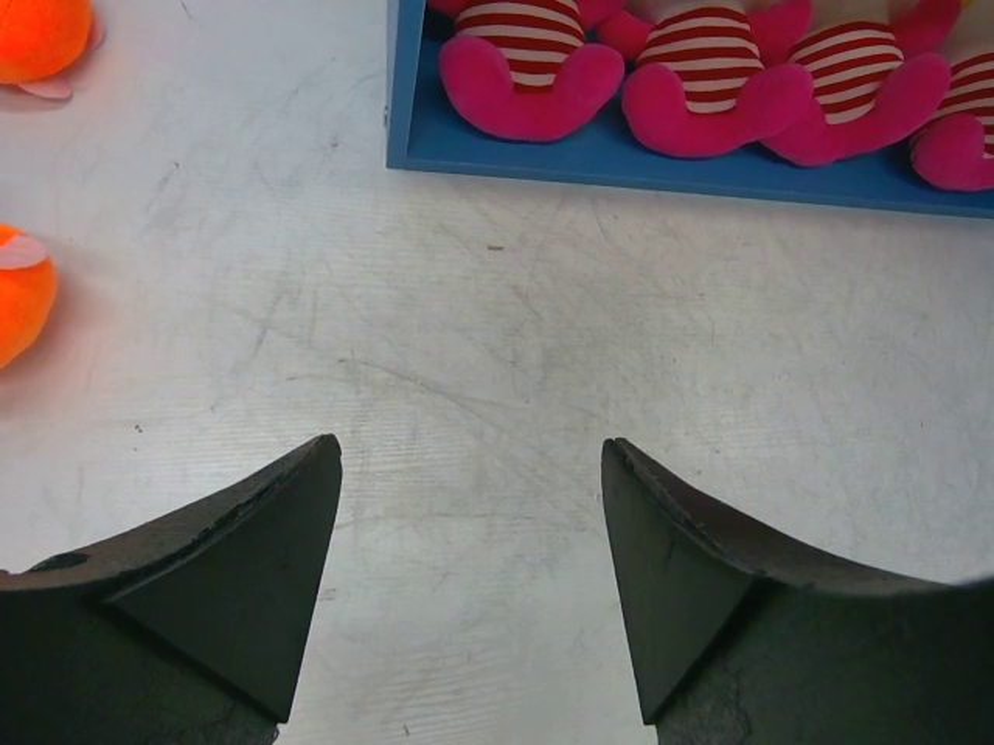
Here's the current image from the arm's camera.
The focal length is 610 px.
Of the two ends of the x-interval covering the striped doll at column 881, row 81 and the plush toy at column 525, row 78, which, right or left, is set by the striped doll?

Right.

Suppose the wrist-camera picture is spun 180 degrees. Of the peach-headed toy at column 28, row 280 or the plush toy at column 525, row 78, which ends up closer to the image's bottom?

The plush toy.

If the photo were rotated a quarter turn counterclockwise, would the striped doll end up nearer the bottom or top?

Top.

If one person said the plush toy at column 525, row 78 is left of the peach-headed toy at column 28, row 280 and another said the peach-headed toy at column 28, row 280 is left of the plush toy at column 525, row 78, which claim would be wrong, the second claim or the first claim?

The first claim.

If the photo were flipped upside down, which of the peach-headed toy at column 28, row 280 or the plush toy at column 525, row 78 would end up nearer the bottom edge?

The plush toy.

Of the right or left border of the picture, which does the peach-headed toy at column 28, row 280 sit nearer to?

Left.

